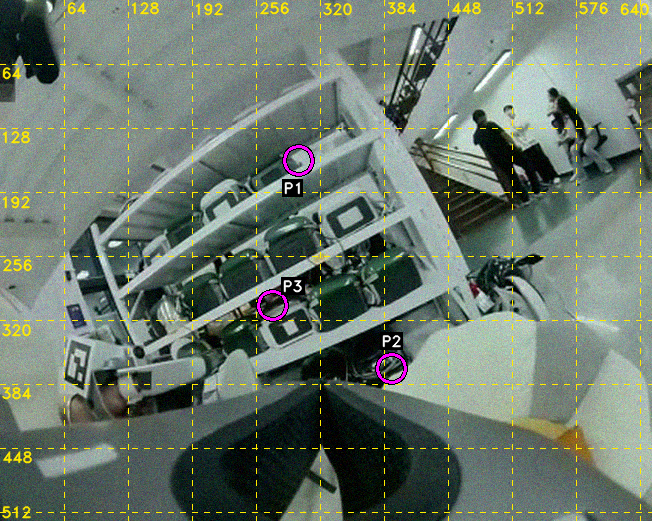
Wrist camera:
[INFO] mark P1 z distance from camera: 1.72 metres.
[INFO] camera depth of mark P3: 1.35 metres.
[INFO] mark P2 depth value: 1.18 metres.
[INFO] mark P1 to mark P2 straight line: 1.58 metres.
